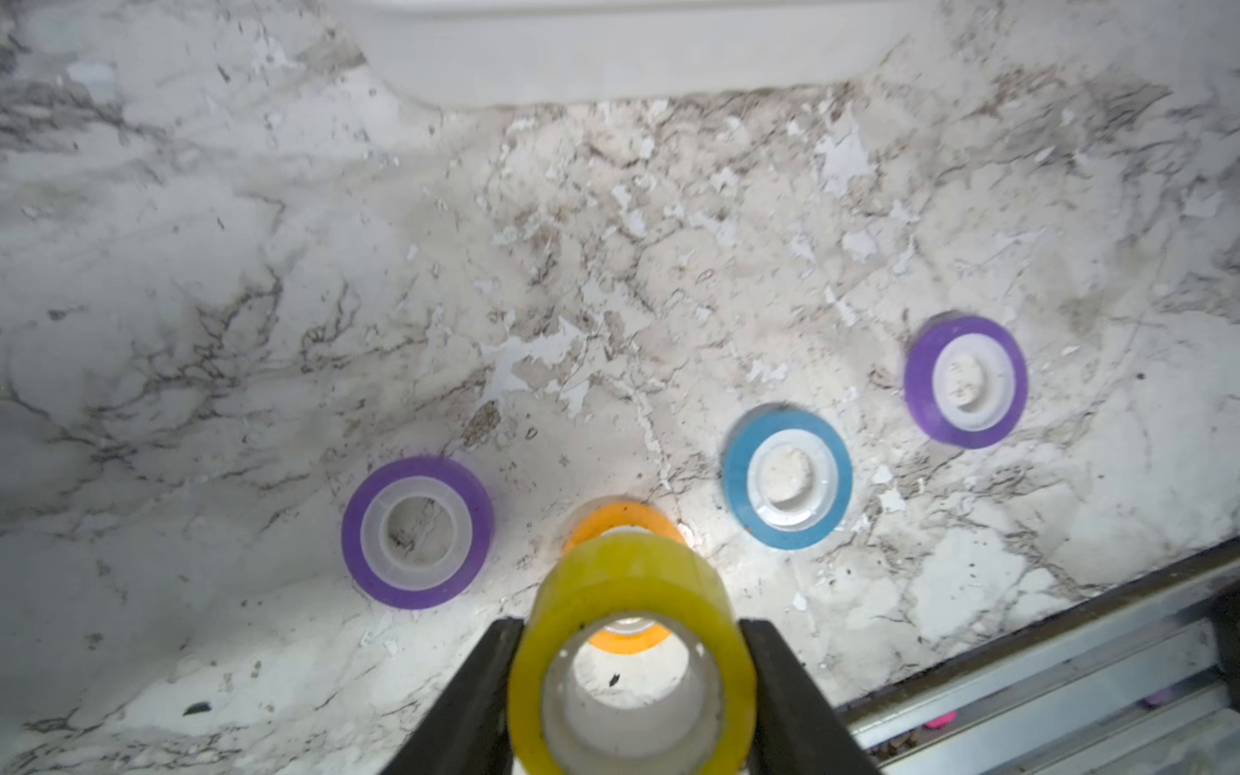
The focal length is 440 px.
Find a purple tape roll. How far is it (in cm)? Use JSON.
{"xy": [407, 585], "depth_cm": 16.2}
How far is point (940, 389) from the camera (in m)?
0.191
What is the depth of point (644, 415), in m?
0.181
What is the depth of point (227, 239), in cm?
16.2
